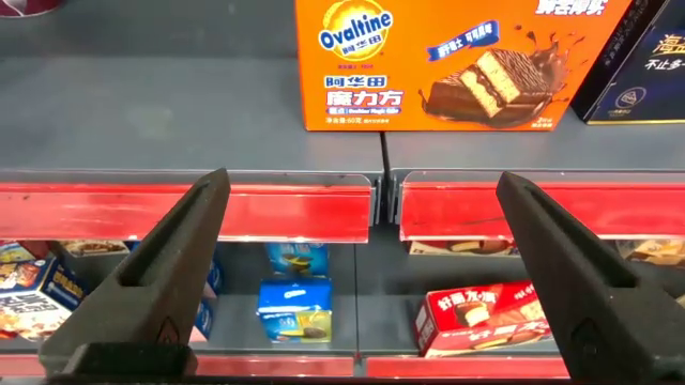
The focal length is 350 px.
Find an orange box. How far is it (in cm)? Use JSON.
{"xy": [431, 64], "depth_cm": 20.2}
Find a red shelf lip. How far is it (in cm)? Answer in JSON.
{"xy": [276, 213], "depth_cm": 22.0}
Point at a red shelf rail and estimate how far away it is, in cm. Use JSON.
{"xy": [626, 209], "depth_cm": 22.0}
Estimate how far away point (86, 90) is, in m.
0.28
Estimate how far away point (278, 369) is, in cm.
53.4
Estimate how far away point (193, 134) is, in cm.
24.3
